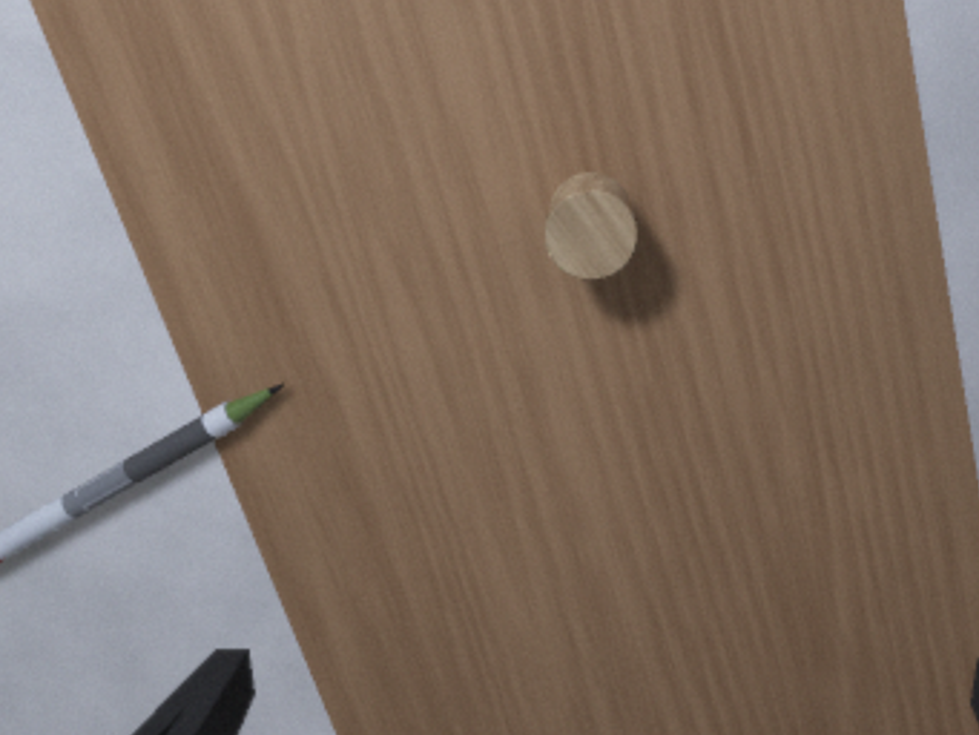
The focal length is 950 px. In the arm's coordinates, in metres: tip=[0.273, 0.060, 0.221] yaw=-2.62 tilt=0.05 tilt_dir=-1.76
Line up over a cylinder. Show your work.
Cylinder: at (589, 228)
Going straight down, the gripper lands at: (596, 235)
Offset right in the image ≈ -0.002 m
Offset up in the image ≈ 0.002 m
Image right, in the arm's axes = (cos(yaw), sin(yaw)) = (cos(-2.62), sin(-2.62)) = (-0.867, -0.498)
Image up, in the arm's axes = (-sin(yaw), cos(yaw)) = (0.498, -0.867)
Move = offset right × image right + offset up × image up = -0.002 × (-0.867, -0.498) + 0.002 × (0.498, -0.867) = (0.003, -0.001) m
New position = tip + move = (0.273, 0.060) + (0.003, -0.001) = (0.276, 0.059) m
Length of the move = √(0.003² + (-0.001)²) = 0.003 m
Lined up before the move (within 0.02 m)? 0.003 < 0.02, so yes
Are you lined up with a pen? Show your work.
Pen: at (113, 480)
Going straight down, the gripper lands at: (596, 235)
Offset right in the image ≈ -0.155 m
Offset up in the image ≈ -0.086 m
Image right, in the arm's axes = (cos(yaw), sin(yaw)) = (cos(-2.62), sin(-2.62)) = (-0.867, -0.498)
Image up, in the arm's axes = (-sin(yaw), cos(yaw)) = (0.498, -0.867)
Move = offset right × image right + offset up × image up = -0.155 × (-0.867, -0.498) + (-0.086) × (0.498, -0.867) = (0.092, 0.152) m
New position = tip + move = (0.273, 0.060) + (0.092, 0.152) = (0.365, 0.212) m
Length of the move = √(0.092² + 0.152²) = 0.178 m
Lined up (within 0.02 m)? 0.178 ≥ 0.02, so no
